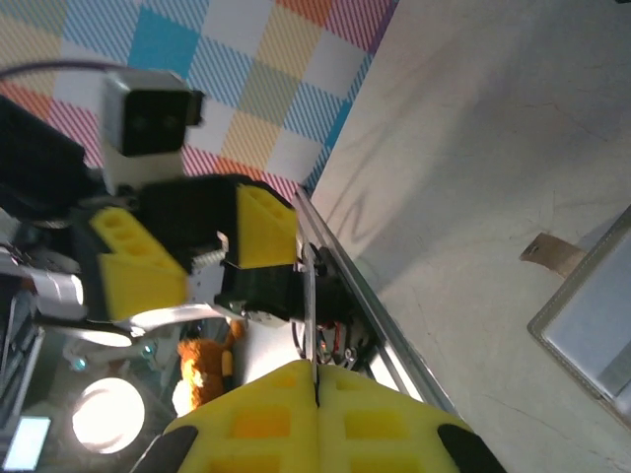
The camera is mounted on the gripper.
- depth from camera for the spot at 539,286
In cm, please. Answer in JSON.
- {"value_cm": 26.6}
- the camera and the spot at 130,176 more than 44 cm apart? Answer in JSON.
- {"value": false}
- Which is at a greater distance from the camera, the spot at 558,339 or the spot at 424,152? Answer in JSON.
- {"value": "spot at 424,152"}
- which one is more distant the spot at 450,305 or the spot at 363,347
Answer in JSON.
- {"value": "spot at 363,347"}
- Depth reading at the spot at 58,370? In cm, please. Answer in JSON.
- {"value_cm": 94.0}
